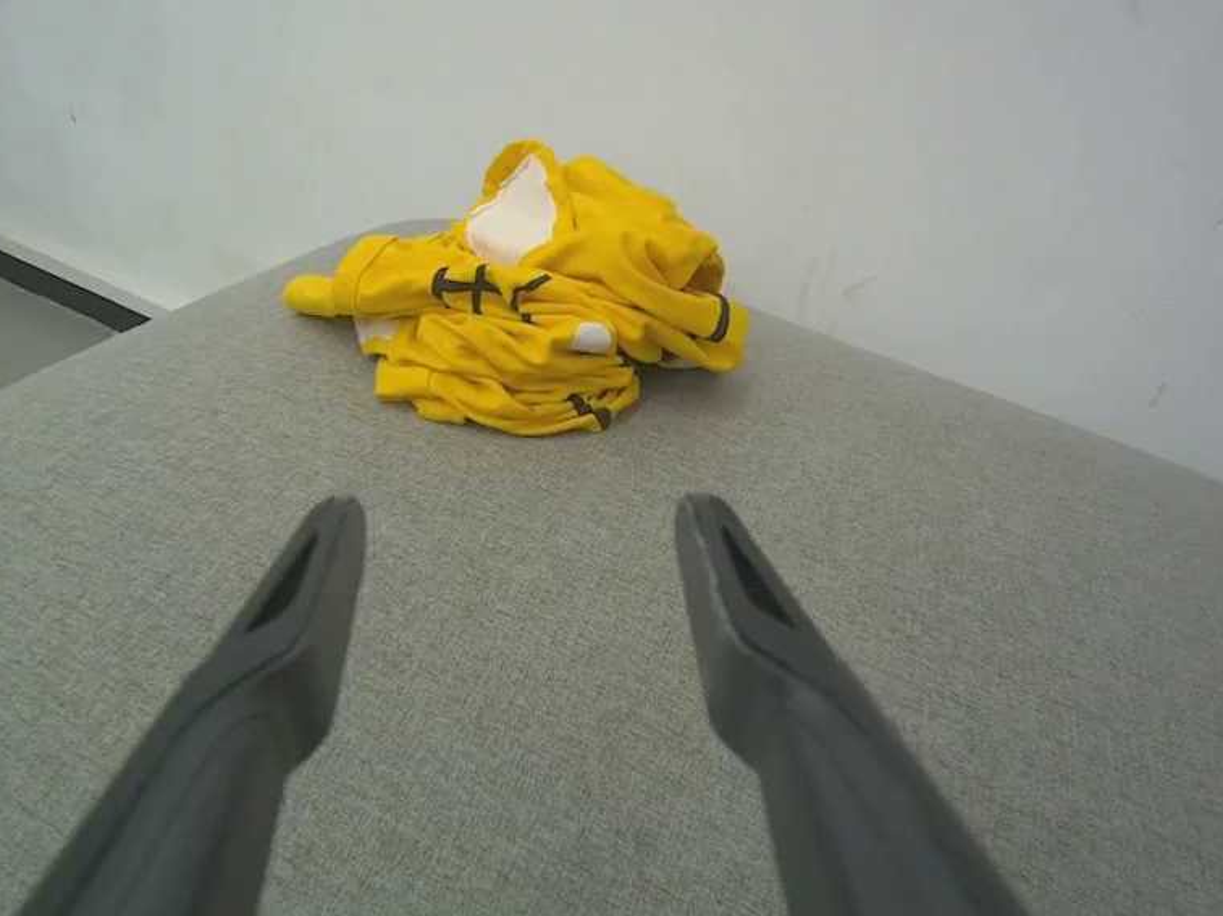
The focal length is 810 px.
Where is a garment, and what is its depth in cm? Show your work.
Pixel: (530, 296)
Edges: (388, 401), (683, 218)
Apparent span = √((683 - 388)² + (401 - 218)²) = 347 px
Physical span ≈ 14.7 cm
Depth = focal length × physical span / apparent span = 810 × 14.7 / 347 = 34.3 cm
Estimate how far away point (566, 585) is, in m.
0.27
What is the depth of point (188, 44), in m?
0.82
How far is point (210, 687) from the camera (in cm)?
7.4
